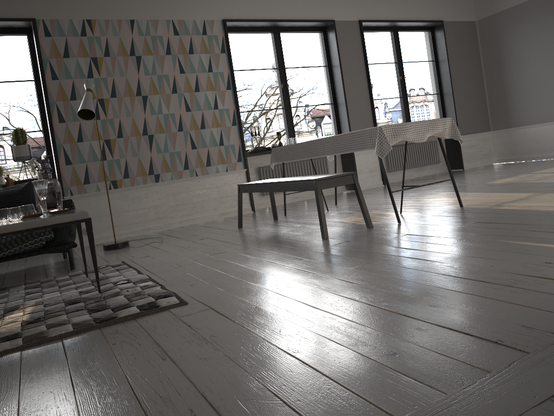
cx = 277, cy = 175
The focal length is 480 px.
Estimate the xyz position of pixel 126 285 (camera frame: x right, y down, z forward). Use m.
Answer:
(-0.92, 0.67, 2.91)

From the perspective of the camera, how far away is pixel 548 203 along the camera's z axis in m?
3.66

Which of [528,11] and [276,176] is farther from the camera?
[528,11]

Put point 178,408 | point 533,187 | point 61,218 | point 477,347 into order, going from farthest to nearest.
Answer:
1. point 533,187
2. point 61,218
3. point 477,347
4. point 178,408

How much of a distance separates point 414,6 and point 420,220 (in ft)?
18.0

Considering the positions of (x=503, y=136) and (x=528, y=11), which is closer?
(x=528, y=11)

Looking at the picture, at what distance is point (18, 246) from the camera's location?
367cm

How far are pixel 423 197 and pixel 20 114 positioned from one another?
111 feet

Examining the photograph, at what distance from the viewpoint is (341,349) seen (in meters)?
1.54

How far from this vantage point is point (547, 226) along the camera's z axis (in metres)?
2.86

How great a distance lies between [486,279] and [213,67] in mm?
5015

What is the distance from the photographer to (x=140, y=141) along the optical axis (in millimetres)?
5871

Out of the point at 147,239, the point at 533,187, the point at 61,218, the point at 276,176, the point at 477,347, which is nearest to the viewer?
the point at 477,347

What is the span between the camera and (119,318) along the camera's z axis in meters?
2.22

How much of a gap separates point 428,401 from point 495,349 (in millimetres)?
346

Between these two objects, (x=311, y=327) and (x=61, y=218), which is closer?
(x=311, y=327)

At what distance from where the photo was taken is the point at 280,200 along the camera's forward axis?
23.1 ft

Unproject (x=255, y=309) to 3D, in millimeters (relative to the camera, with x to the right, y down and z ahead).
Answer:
(-93, 584, 2094)

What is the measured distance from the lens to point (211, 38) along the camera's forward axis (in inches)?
250

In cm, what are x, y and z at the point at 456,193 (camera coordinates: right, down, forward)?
(155, 16, 414)

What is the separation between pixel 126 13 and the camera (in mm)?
5864

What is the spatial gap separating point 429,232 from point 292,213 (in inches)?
99.6

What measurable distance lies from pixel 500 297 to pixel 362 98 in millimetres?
5935
